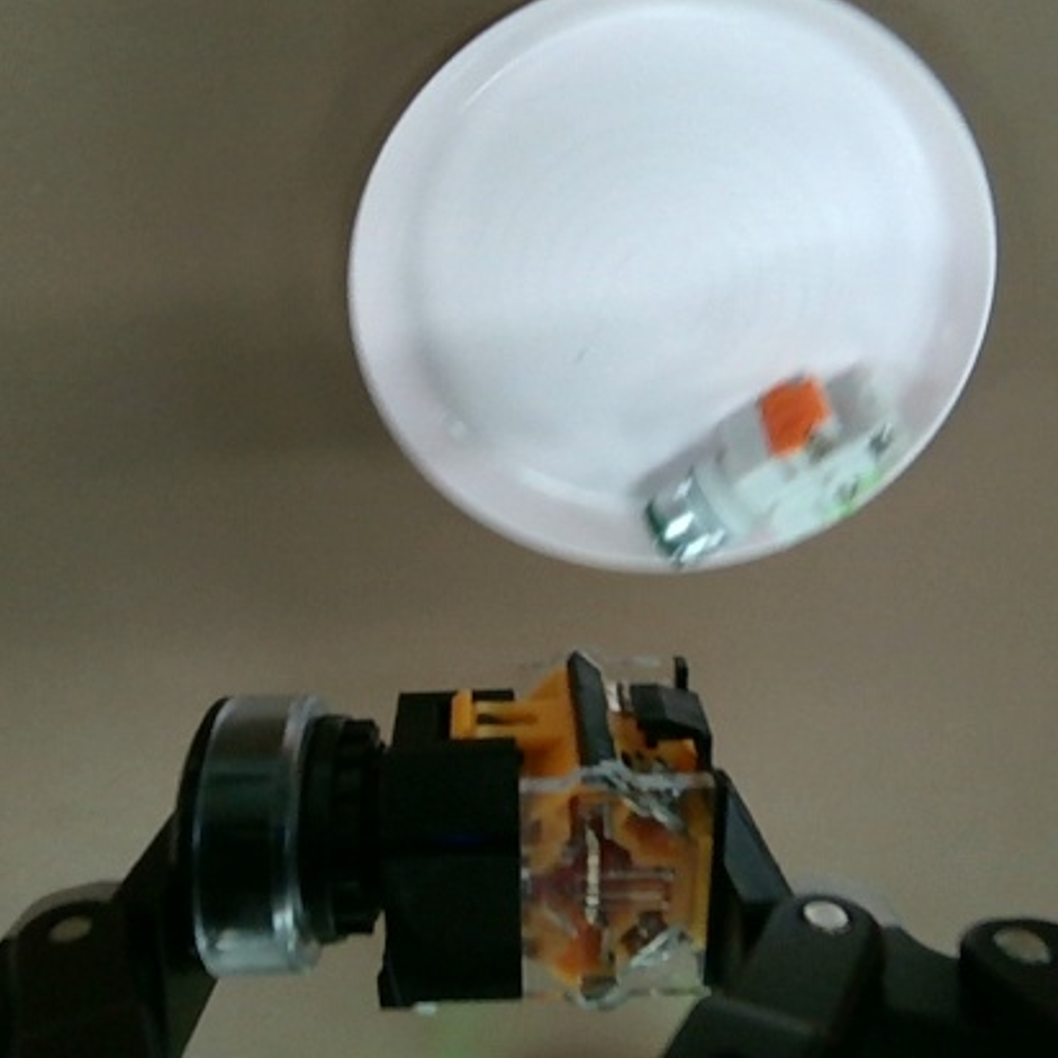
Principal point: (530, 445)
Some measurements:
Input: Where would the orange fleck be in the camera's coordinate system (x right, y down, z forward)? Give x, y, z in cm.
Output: (8.0, -1.1, 30.2)
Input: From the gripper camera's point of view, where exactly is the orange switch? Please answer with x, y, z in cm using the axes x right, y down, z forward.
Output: (-0.6, 4.7, 11.6)
